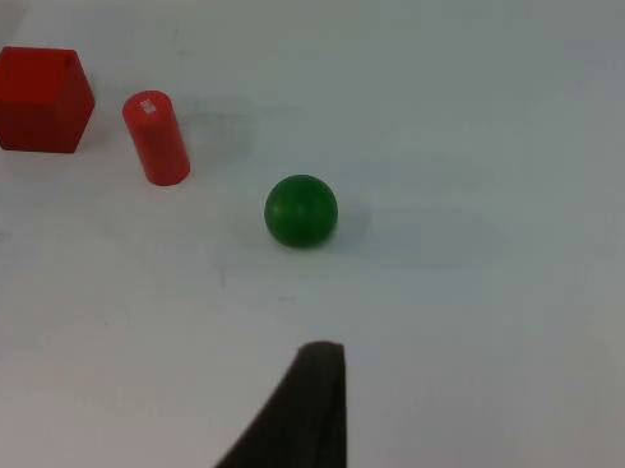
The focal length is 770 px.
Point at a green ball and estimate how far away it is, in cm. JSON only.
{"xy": [301, 211], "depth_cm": 45.0}
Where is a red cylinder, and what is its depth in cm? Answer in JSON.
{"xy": [156, 137], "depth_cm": 46.9}
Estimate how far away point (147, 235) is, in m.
0.478
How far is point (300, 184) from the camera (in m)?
0.457
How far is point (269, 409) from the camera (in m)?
0.091
